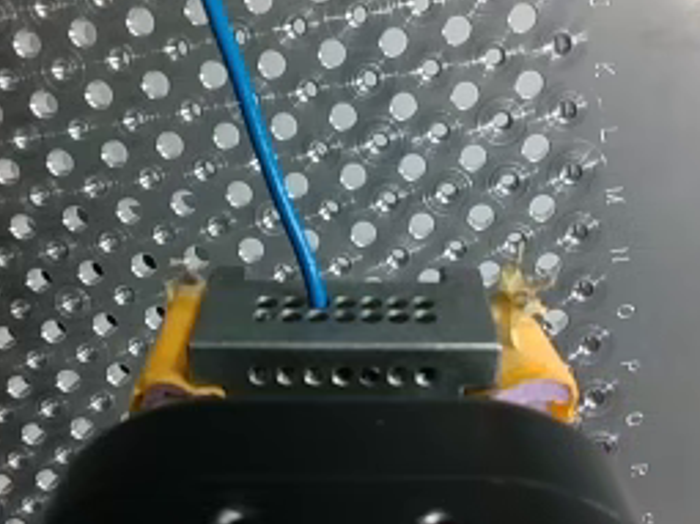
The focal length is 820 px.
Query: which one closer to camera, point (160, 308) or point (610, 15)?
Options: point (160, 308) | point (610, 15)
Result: point (610, 15)
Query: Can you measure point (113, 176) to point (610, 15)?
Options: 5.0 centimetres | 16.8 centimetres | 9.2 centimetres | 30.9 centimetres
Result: 16.8 centimetres
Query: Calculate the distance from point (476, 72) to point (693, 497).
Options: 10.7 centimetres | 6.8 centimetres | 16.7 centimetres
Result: 16.7 centimetres
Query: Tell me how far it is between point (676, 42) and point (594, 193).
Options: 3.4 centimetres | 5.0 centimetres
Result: 5.0 centimetres
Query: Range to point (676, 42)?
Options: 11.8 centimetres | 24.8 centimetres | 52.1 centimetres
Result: 24.8 centimetres
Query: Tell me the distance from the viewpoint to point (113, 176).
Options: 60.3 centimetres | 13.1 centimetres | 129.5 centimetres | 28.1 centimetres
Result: 28.1 centimetres
